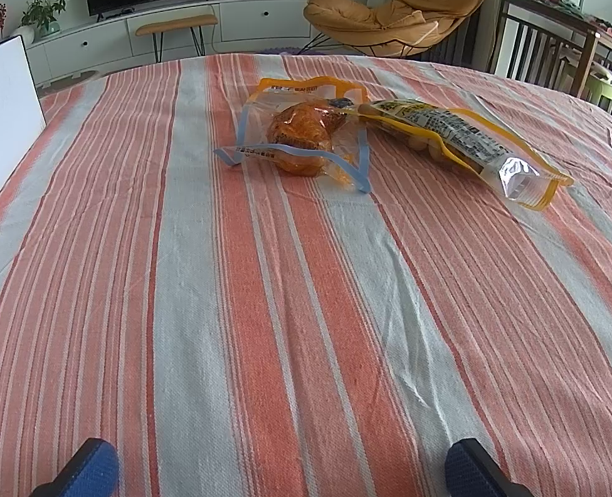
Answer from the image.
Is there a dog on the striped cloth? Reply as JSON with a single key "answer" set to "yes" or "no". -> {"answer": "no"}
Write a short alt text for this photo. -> Two packaged items lie on a striped cloth in a living space, seen from between a gripper's fingertips.
Can you tell how far the point located at (x=302, y=135) is from the camera? Answer in a sentence. -> The depth is 8.8 inches.
I want to know how far the point at (x=485, y=346) is from the camera. Tell me briefly. -> Around 5.3 inches.
Find the distance between the point at (x=275, y=391) and the point at (x=145, y=375). Answer in a sentence. -> The distance is about 1.8 inches.
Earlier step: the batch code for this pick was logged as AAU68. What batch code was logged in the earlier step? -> AAU68
Between the point at (x=275, y=391) and the yellow-edged bag located at (x=469, y=143), how much farther out is the latter? Tell me briefly. -> Around 3.9 inches deeper.
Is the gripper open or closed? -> The gripper is open, with its two fingertips far apart.
